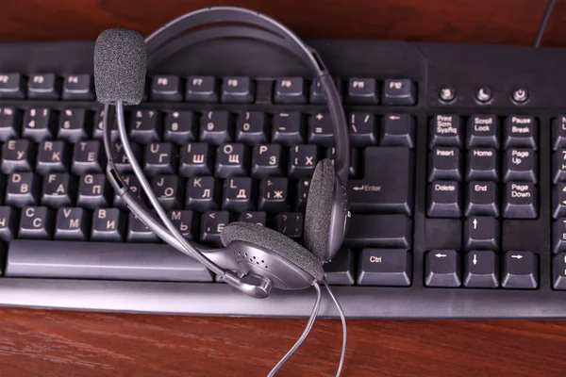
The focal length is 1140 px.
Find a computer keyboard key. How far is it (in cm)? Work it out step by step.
Location: (103, 262)
Edges: (8, 256), (208, 271)
Size in pixels = sqrt((208 - 8)^2 + (271 - 256)^2) = 201 px
True size ≈ 10.1 cm
Depth = focal length * true size / size in pixels = 1140 * 10.1 / 201 = 57.3 cm
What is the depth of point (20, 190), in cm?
58.4
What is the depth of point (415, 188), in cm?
57.7
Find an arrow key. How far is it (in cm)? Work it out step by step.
Location: (442, 269)
Edges: (441, 250), (444, 286)
Size in pixels = sqrt((444 - 441)^2 + (286 - 250)^2) = 36 px
True size ≈ 1.8 cm
Depth = focal length * true size / size in pixels = 1140 * 1.8 / 36 = 57.0 cm
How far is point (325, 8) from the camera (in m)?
0.65
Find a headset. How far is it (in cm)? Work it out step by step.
Location: (239, 241)
Edges: (123, 29), (341, 366)
Size in pixels = sqrt((341 - 123)^2 + (366 - 29)^2) = 401 px
True size ≈ 18.9 cm
Depth = focal length * true size / size in pixels = 1140 * 18.9 / 401 = 53.7 cm
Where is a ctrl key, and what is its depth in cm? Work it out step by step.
Location: (384, 268)
Edges: (358, 268), (411, 268)
Size in pixels = 411 - 358 = 53 px
True size ≈ 2.6 cm
Depth = focal length * true size / size in pixels = 1140 * 2.6 / 53 = 55.9 cm
